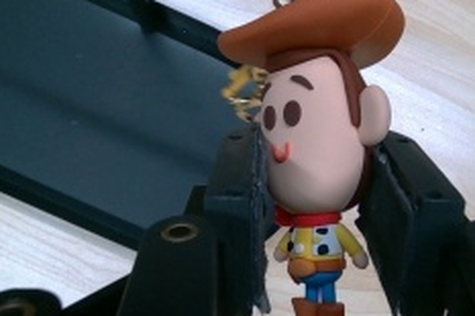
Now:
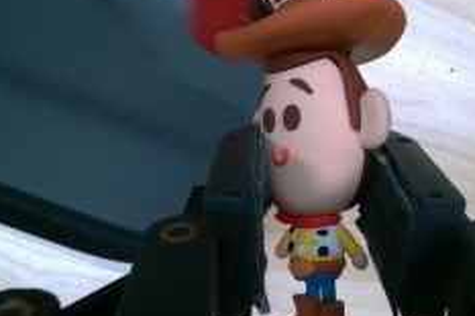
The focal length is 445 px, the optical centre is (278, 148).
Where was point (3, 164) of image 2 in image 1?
[78, 183]
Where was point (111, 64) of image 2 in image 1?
[165, 112]
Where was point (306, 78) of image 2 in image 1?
moved
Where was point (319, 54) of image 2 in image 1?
moved
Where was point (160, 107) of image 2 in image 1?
[200, 146]
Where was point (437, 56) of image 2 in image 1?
[411, 118]
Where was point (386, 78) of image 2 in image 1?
hidden
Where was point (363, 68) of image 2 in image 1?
hidden
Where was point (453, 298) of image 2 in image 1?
on the gripper
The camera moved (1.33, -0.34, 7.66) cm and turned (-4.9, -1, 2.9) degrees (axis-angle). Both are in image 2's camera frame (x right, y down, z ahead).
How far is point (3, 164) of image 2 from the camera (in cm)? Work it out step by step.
Same point in image 1: (78, 183)
Lens distortion: small
Without the rotation = (78, 183) rotated by (4.9, 1, -2.9) degrees = (89, 155)
Parallax in x = 89 − 3 = 86 px
Pixels from centre = 89 − 278 = -189 px
Depth = (focal length × move right − pixels from centre × move ahead) ÷ parallax = (445 × 1.33 − (-189) × 7.66) ÷ 86 = (591.85 − (-1447.74)) ÷ 86 = 2039.59 ÷ 86 = 23.7 cm
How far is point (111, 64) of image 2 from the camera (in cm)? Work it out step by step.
Same point in image 1: (165, 112)
Lens distortion: small
Without the rotation = (165, 112) rotated by (4.9, 1, -2.9) degrees = (169, 79)
Parallax in x = 169 − 111 = 58 px
Pixels from centre = 169 − 278 = -109 px
Depth = (focal length × move right − pixels from centre × move ahead) ÷ parallax = (445 × 1.33 − (-109) × 7.66) ÷ 58 = (591.85 − (-834.94)) ÷ 58 = 1426.79 ÷ 58 = 24.6 cm
